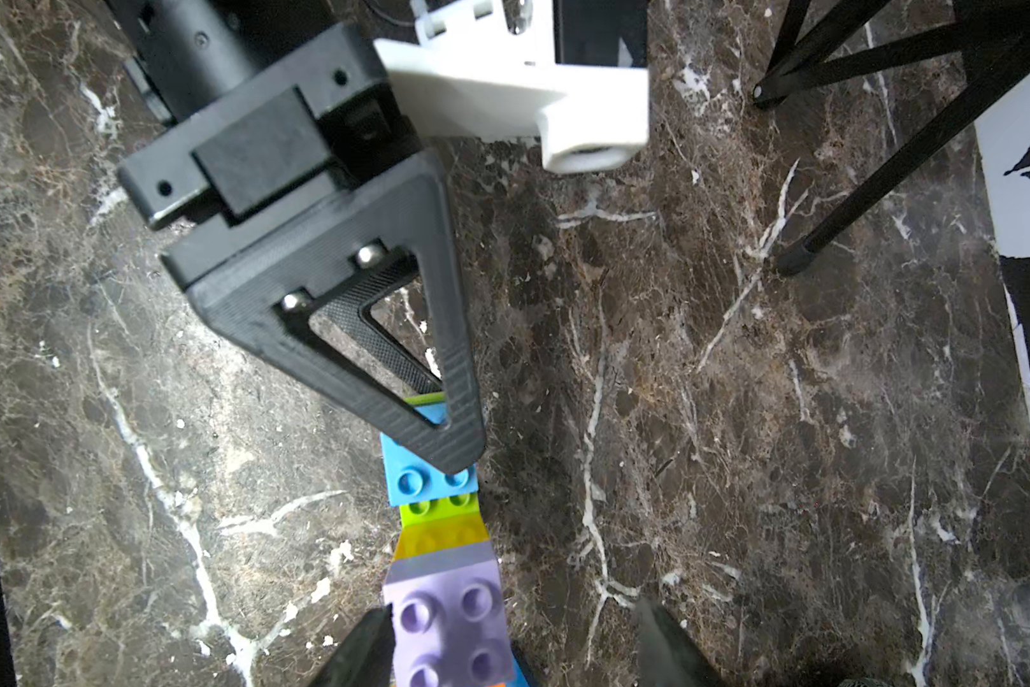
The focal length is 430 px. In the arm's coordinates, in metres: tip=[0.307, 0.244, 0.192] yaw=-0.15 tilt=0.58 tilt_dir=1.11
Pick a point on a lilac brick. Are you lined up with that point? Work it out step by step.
Lilac brick: at (451, 625)
Spot straight below the gripper: (491, 581)
Error right in the picture ~ -0.011 m
Error up in the picture ~ -0.011 m
Picture right, in the arm's axes = (cos(yaw), sin(yaw)) = (cos(-0.15), sin(-0.15)) = (0.989, -0.149)
Picture up, in the arm's axes = (-sin(yaw), cos(yaw)) = (0.149, 0.989)
Move = error right * picture right + error up * picture up = -0.011 * (0.989, -0.149) + (-0.011) * (0.149, 0.989) = (-0.013, -0.009) m
Goal = tip + move = (0.307, 0.244) + (-0.013, -0.009) = (0.294, 0.235) m
Length of the move = sqrt((-0.013)**2 + (-0.009)**2) = 0.016 m
Lined up (within 0.02 m)? 0.016 < 0.02, so yes
